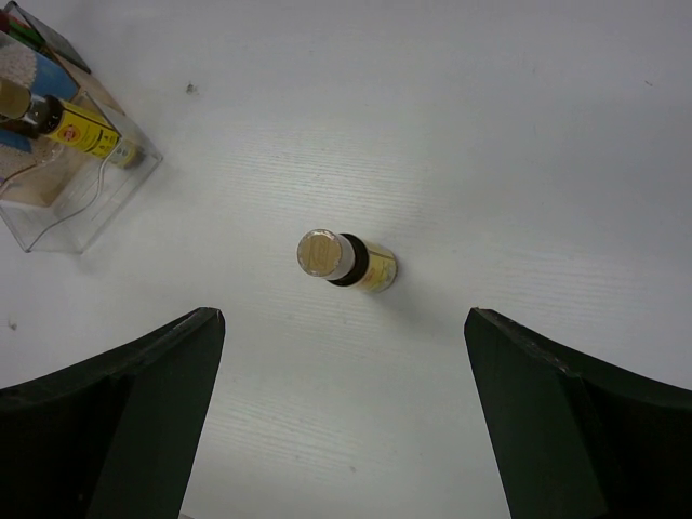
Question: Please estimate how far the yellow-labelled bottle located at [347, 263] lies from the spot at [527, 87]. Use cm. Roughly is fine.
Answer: 24 centimetres.

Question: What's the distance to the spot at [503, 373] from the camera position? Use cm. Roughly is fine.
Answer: 12 centimetres.

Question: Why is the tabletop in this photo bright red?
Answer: It isn't red; it's white

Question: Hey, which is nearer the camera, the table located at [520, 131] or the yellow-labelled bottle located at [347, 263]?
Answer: The yellow-labelled bottle.

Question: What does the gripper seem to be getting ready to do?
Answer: Pick up a small bottle

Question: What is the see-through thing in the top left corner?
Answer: It is a clear plastic rack or holder with a few items in it.

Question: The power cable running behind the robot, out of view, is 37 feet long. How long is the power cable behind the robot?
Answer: The power cable is 37 feet long.

